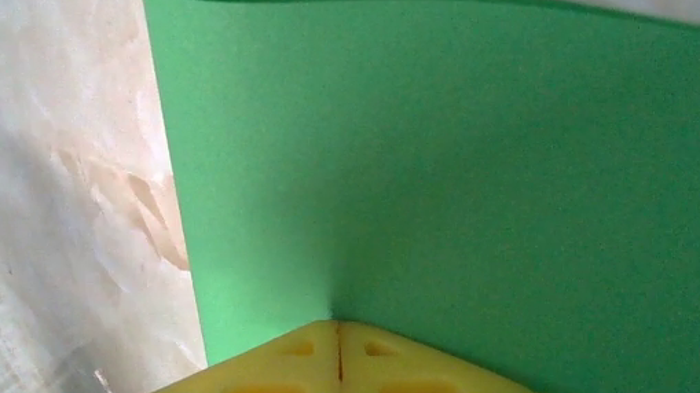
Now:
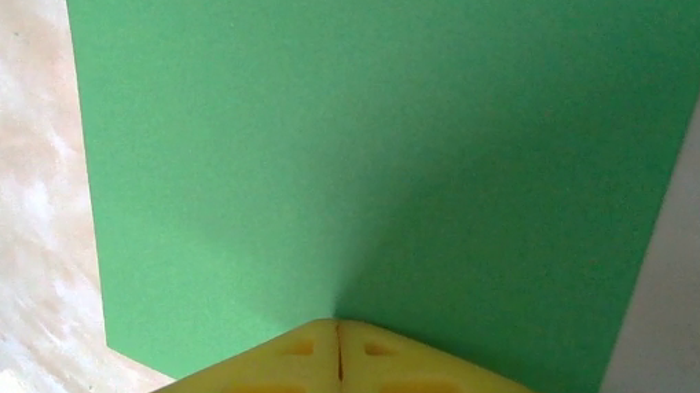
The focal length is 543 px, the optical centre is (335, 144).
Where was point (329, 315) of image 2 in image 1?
moved
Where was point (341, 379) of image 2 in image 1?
on the gripper
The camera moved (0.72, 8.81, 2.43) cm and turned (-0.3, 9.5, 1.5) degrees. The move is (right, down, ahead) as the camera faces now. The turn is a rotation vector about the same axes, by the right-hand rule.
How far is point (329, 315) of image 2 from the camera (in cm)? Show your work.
In image 1: it moved, so can't triangulate
Depth: about 9.2 cm
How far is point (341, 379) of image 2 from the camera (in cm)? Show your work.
In image 1: it moves with the camera, so can't triangulate
Depth: about 7.0 cm
